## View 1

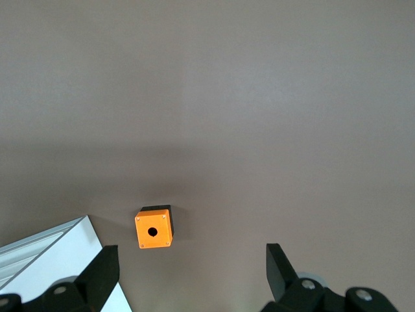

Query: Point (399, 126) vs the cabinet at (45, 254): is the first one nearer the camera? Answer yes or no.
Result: No
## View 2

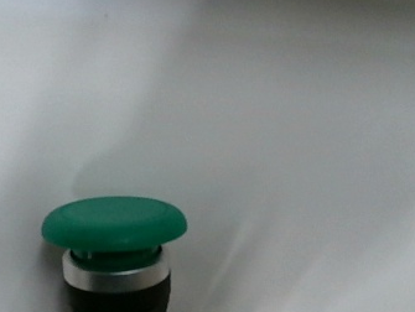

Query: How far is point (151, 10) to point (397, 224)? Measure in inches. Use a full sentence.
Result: In the real scene, point (151, 10) and point (397, 224) are separated by 4.6 inches, point to point.
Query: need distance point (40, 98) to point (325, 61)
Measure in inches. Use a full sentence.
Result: Taking depth into account, point (40, 98) and point (325, 61) are 3.7 inches apart.
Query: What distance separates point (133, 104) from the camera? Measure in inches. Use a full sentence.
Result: The depth of point (133, 104) is 6.1 inches.
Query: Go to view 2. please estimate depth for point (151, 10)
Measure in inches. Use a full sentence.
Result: Relative to the camera, point (151, 10) sits at a depth of 6.0 inches.
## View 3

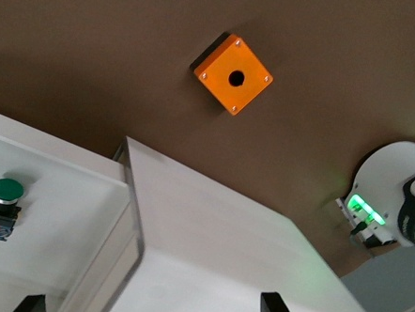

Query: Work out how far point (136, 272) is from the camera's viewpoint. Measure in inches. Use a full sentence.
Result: Point (136, 272) has a depth from the camera of 12.0 inches.
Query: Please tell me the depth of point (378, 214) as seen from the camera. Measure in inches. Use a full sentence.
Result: Point (378, 214) has a depth from the camera of 25.0 inches.
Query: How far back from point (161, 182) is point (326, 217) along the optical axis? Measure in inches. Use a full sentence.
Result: The range offset of point (326, 217) beyond point (161, 182) is 10.2 inches.
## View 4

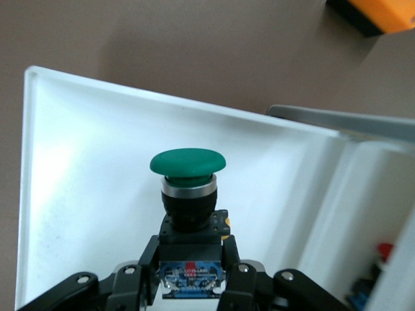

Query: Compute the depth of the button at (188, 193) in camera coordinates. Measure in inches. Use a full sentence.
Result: Seen from the camera, the button at (188, 193) lies at a depth of 4.7 inches.
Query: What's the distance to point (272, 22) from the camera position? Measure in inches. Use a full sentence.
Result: The distance between the lens and point (272, 22) is 11.6 inches.
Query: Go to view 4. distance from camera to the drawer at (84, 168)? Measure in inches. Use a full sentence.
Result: The camera is separated from the drawer at (84, 168) by 9.0 inches.
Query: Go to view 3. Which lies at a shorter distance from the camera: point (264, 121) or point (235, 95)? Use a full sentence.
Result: Of the two, point (264, 121) and point (235, 95), the one nearest the camera is point (235, 95).
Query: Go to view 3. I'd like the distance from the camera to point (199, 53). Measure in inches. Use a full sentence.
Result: Along the camera's viewing axis, point (199, 53) is 20.4 inches out.
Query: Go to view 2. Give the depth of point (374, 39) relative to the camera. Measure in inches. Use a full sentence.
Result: The distance from the camera to point (374, 39) is 6.7 inches.
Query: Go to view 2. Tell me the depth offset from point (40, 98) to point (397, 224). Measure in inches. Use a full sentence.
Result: The extra depth of point (397, 224) over point (40, 98) is 1.5 inches.
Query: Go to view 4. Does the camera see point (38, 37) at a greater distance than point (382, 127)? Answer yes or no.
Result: Yes
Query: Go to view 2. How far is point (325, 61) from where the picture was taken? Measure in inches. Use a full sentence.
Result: Point (325, 61) has a depth from the camera of 6.6 inches.
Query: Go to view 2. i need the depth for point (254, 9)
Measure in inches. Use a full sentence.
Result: Along the camera's viewing axis, point (254, 9) is 6.3 inches out.
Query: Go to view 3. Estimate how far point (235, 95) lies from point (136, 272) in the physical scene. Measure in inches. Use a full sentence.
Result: The 3D distance between point (136, 272) and point (235, 95) comes to 11.1 inches.
